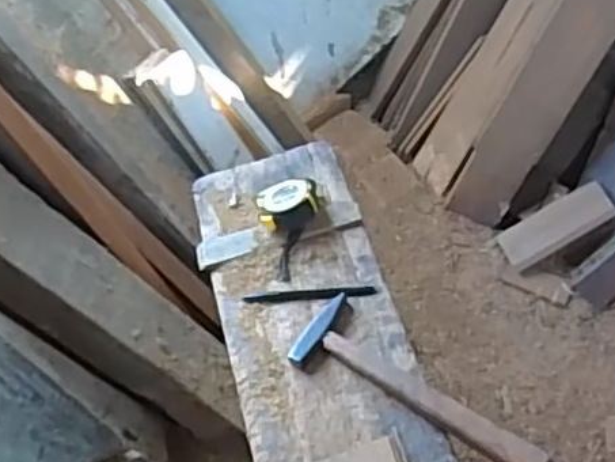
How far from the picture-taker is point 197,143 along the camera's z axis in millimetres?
1377

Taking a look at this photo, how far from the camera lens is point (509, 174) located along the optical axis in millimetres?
1528

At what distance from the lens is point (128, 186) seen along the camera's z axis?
126.3 centimetres

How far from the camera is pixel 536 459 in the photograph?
748 mm

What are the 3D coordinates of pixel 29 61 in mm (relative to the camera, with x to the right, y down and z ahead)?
(-391, -242, 1157)

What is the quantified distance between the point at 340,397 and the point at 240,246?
0.229 m

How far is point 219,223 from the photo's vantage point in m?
0.997

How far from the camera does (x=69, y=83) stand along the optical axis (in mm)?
1209

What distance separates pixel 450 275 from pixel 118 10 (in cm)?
77.2

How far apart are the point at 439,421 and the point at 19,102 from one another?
73.9 centimetres

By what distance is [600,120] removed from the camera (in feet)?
4.996

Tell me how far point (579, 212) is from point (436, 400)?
831mm

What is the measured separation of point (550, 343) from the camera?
1.490 m

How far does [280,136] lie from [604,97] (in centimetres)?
64.5

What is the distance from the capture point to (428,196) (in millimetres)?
1630

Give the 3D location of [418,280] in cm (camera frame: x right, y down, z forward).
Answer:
(21.5, 9.2, 154.6)

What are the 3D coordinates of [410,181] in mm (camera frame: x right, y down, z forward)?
(216, -105, 1654)

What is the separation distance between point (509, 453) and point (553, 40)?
84.9 cm
